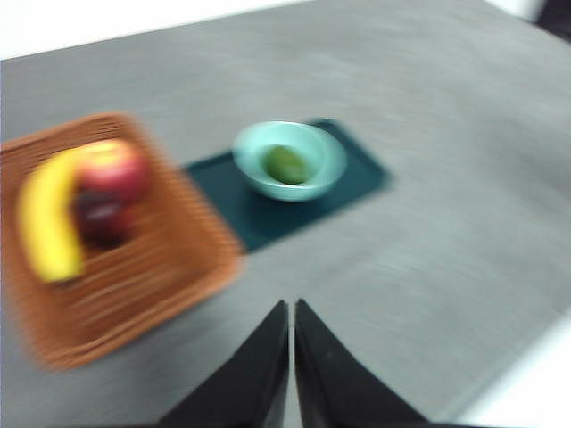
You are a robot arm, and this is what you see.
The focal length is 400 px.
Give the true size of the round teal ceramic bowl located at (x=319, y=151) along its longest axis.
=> Somewhere around 16.0 cm.
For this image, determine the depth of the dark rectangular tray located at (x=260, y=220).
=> The dark rectangular tray located at (x=260, y=220) sits about 50.4 cm away.
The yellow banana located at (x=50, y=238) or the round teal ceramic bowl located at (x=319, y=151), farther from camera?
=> That would be the round teal ceramic bowl.
